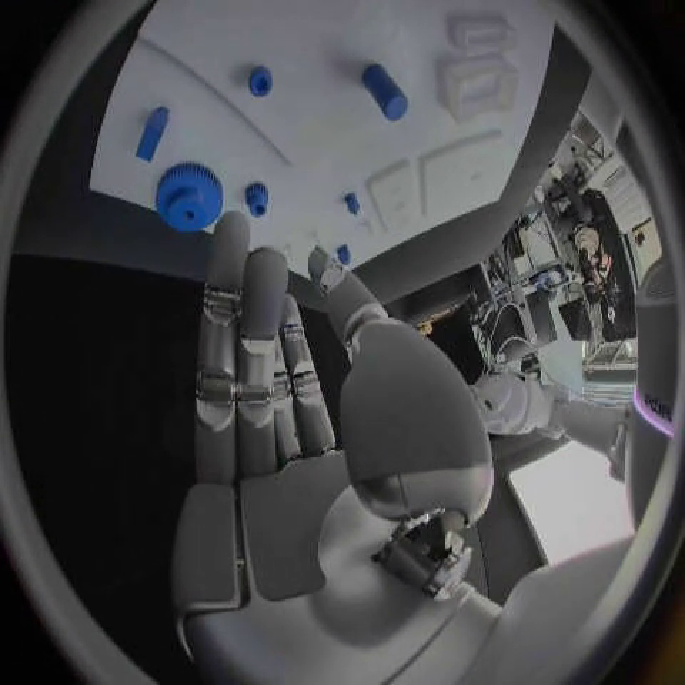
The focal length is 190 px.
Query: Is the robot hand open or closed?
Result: The hand is open, with its fingers extended.
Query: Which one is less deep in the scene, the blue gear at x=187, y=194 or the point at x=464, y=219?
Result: the blue gear at x=187, y=194
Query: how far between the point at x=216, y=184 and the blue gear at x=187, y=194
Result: 0.025 m
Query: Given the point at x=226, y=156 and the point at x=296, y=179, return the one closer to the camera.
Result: the point at x=226, y=156
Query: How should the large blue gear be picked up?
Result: Grip it gently by its outer rim.
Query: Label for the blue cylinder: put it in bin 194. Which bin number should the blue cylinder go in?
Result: The blue cylinder should go in bin 194.
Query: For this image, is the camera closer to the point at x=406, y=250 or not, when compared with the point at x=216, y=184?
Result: no
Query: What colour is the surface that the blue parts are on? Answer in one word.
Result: White
